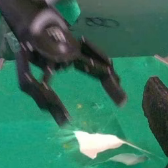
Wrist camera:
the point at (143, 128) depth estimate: 73.1cm
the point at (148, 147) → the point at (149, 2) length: 281.7cm
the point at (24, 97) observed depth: 78.0cm
